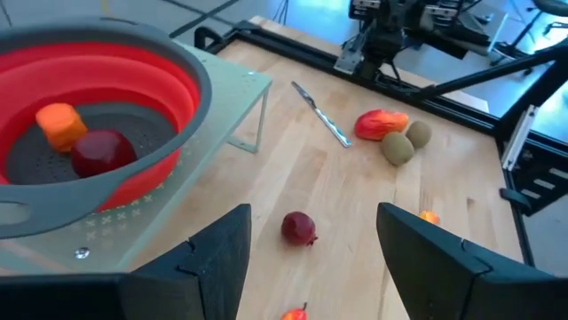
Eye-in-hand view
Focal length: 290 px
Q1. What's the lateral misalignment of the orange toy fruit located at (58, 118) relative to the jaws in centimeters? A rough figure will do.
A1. 21 cm left

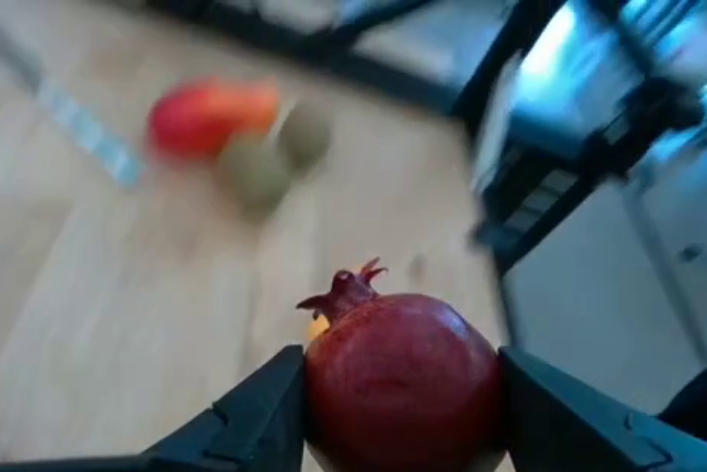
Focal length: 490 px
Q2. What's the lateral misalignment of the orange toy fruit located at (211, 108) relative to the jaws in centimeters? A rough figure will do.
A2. 13 cm left

